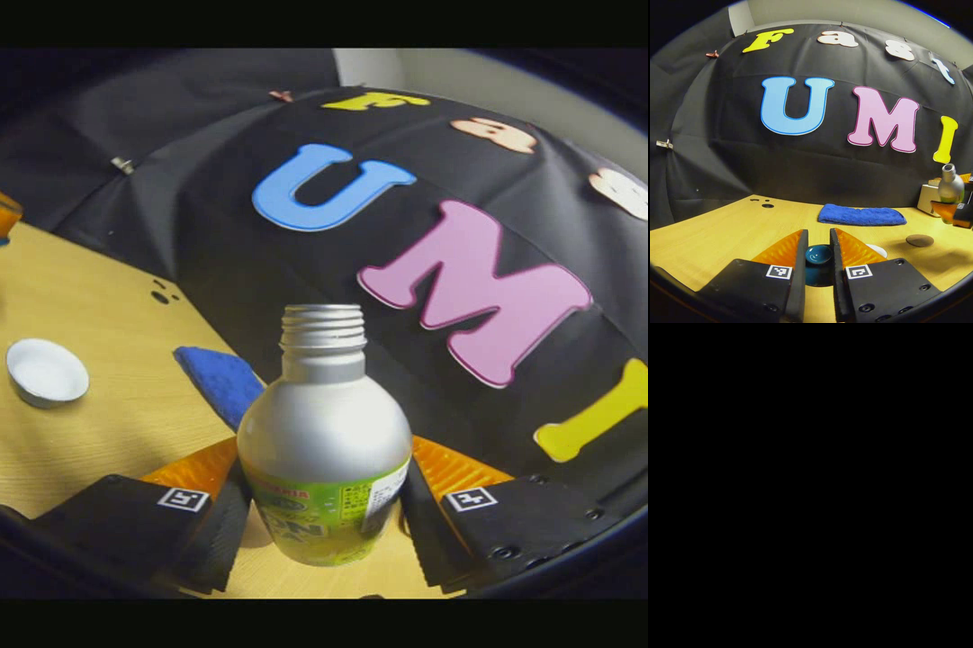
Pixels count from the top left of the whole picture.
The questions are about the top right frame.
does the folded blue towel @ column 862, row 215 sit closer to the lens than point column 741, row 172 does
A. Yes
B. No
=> A. Yes
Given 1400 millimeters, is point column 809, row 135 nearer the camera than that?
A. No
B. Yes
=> B. Yes
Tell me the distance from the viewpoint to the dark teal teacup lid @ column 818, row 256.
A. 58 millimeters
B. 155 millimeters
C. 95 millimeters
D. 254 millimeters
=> C. 95 millimeters
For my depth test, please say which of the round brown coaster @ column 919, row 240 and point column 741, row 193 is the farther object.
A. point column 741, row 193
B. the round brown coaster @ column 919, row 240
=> A. point column 741, row 193
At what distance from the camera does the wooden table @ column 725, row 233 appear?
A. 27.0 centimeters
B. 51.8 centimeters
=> A. 27.0 centimeters
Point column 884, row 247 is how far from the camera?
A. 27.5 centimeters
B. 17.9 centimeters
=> A. 27.5 centimeters
